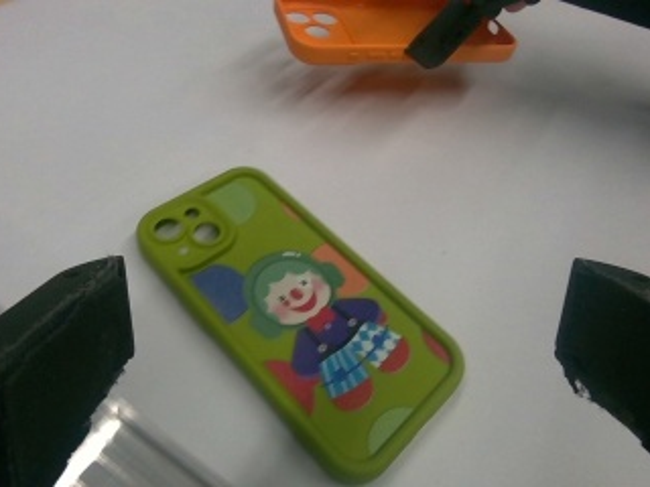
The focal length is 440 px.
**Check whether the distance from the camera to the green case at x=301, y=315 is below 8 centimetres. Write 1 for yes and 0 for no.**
0

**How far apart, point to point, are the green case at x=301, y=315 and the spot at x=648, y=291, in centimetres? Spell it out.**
thirteen centimetres

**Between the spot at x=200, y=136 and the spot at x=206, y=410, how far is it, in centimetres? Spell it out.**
sixteen centimetres

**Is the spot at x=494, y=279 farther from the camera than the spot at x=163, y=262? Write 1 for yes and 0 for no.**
1

